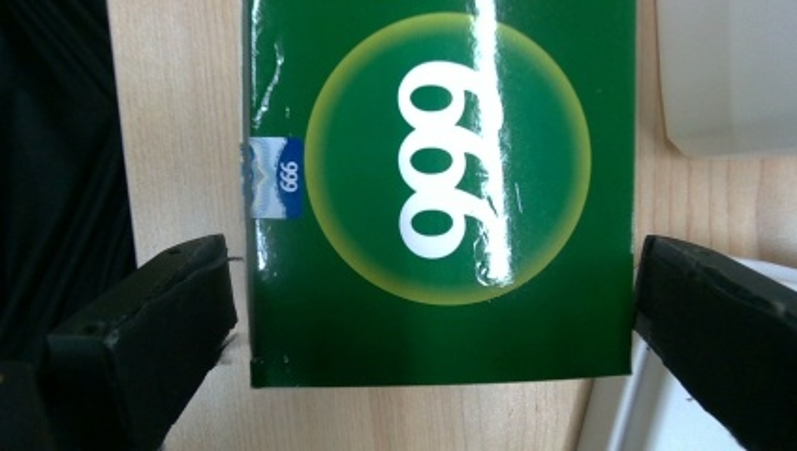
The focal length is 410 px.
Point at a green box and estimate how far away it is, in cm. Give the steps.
Location: (438, 155)
Endpoints: (245, 193), (632, 193)
Size in pixels = 632 - 245 = 387 px
Actual size ≈ 7.4 cm
Distance from the camera = focal length × actual size / size in pixels = 410 × 7.4 / 387 = 7.8 cm
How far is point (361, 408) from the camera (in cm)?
15.5
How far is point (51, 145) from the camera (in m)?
0.225
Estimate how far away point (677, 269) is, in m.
0.075
